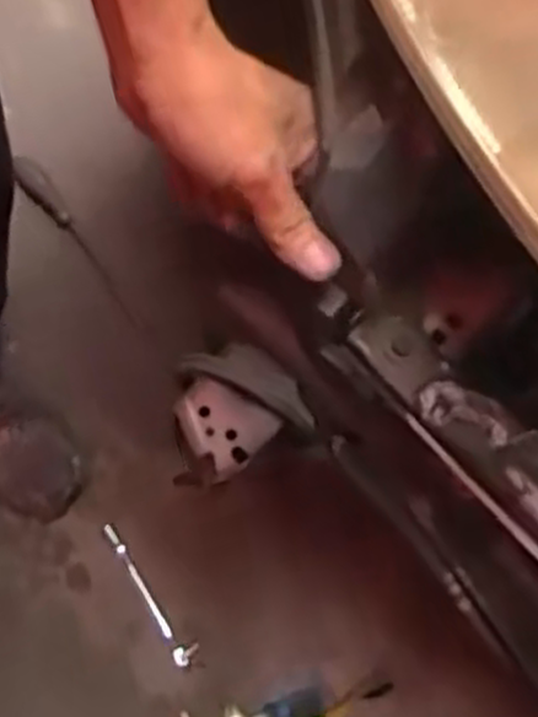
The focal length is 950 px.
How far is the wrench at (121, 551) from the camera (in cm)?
105.0
